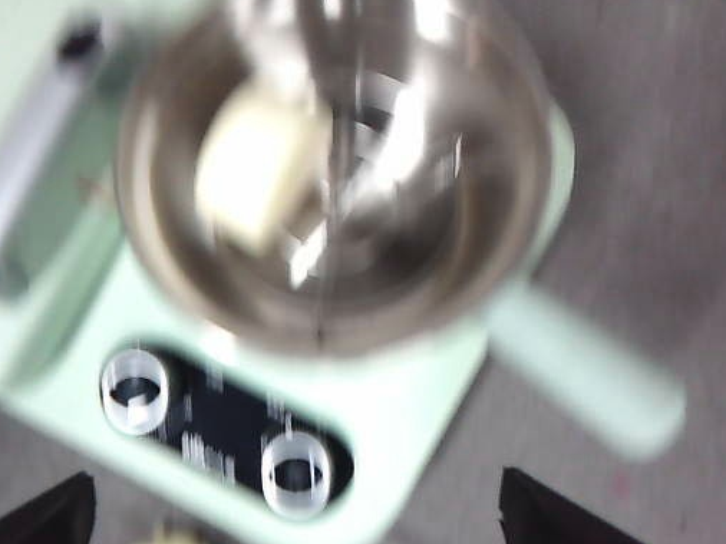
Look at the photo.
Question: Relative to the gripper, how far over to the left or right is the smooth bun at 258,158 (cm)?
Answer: 1.5 to the left

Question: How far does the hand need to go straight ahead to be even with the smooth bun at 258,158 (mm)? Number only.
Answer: 145

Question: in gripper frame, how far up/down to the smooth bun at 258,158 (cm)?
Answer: 4.7 up

